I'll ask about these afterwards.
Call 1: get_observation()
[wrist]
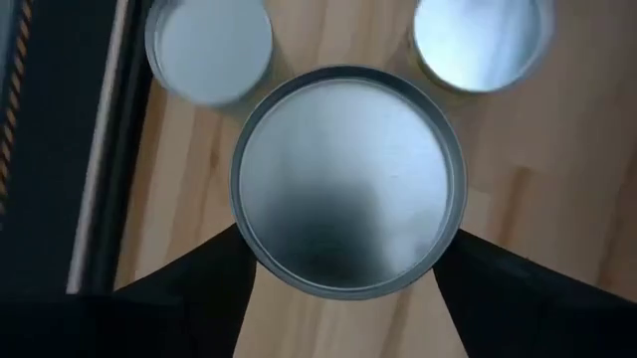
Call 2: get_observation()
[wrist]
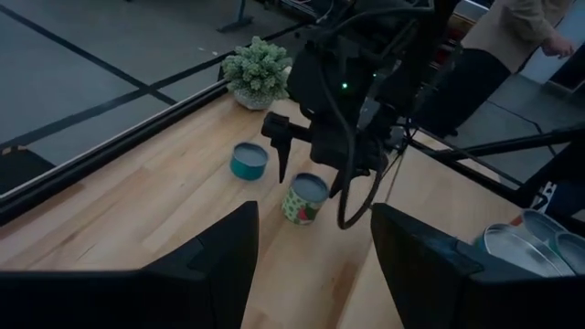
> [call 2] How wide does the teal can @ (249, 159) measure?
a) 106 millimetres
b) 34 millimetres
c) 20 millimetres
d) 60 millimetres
d
